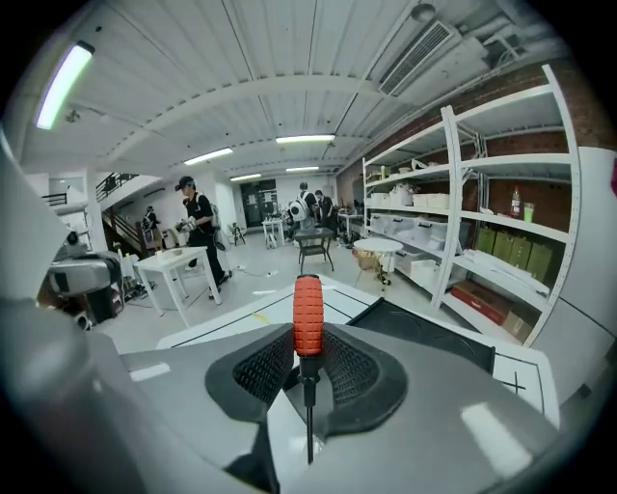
### Tell me the distance from the viewpoint to point x=433, y=248. In feet, please.
About 4.2 ft.

### Estimate depth: point x=254, y=249. In feet, please.
About 13.0 ft.

### Can you measure point x=320, y=122 to point x=381, y=204, in feet?
About 7.2 ft.

### Is point x=290, y=258 nearer to the camera than point x=417, y=205, or the other way round?
Point x=417, y=205.

### How far does the camera sit from point x=422, y=275, in feet?
About 4.6 ft.

